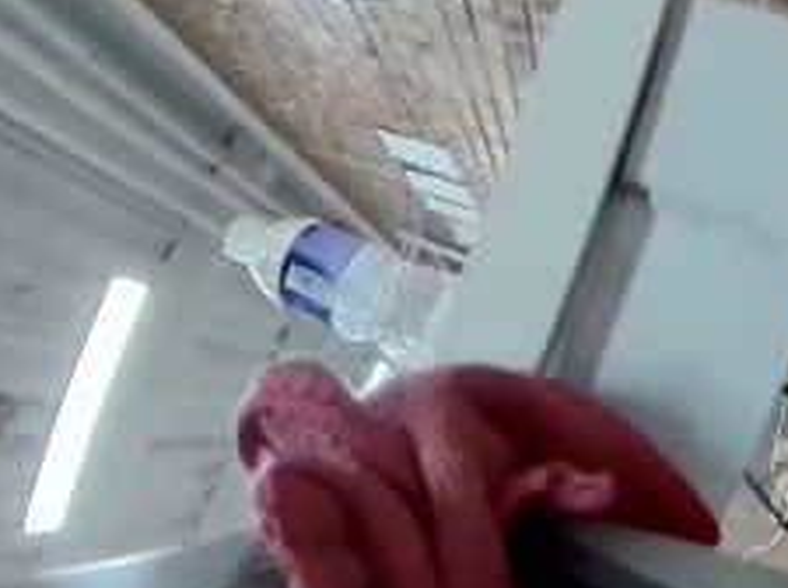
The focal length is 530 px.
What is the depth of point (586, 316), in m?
0.11
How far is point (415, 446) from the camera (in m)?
0.09
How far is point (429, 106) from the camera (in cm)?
141.3
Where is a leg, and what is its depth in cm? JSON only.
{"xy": [583, 124], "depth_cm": 10.8}
